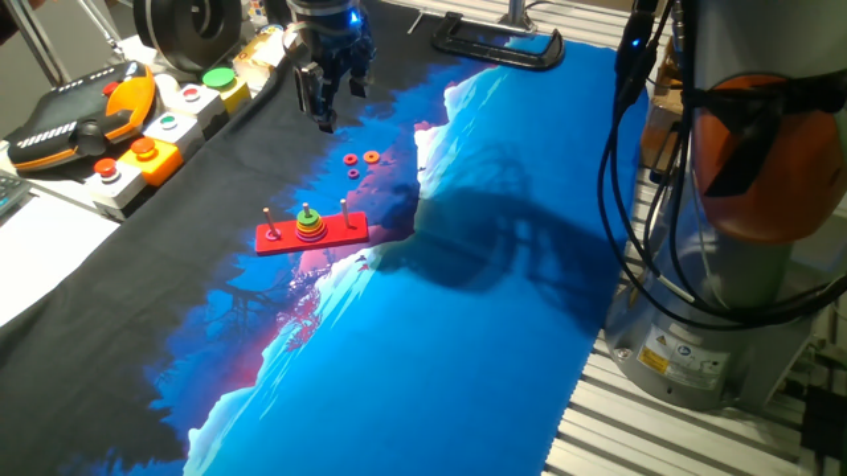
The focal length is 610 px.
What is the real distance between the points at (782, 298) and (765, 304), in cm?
2.4
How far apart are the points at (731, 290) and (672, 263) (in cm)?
6.5
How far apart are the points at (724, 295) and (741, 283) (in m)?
0.022
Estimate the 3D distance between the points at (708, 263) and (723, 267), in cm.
1.5
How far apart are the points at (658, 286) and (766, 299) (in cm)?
11.0
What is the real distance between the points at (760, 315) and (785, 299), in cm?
3.5
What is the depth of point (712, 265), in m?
0.667
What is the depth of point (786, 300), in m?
0.672
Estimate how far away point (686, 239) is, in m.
0.686
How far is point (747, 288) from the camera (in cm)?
65.5
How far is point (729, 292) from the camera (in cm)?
65.8
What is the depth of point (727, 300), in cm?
65.9
